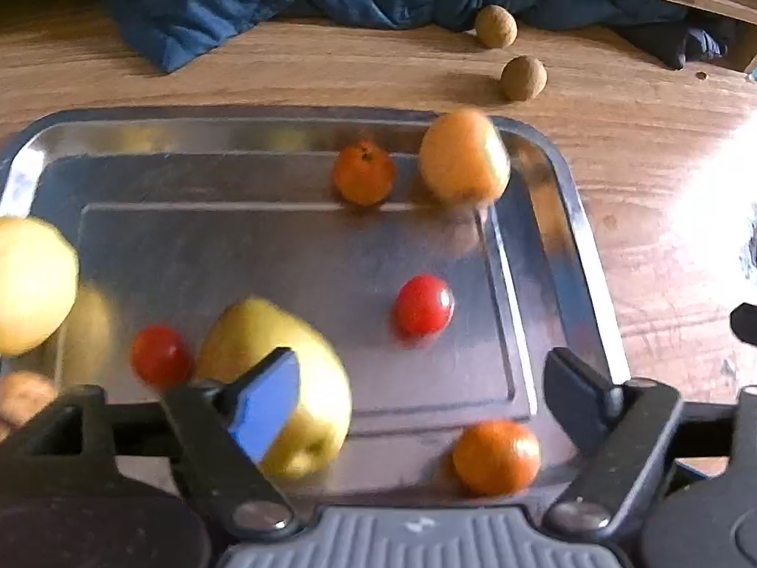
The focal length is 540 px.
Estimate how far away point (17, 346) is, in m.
0.163
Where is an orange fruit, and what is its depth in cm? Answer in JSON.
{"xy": [496, 456], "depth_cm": 18.4}
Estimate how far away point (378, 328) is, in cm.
23.1
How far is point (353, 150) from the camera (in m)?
0.249
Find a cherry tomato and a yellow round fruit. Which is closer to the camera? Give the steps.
Cherry tomato: at (422, 301), depth ~ 22.1 cm
Yellow round fruit: at (11, 271), depth ~ 15.9 cm
Depths: 15.9 < 22.1
Closer to the camera: yellow round fruit
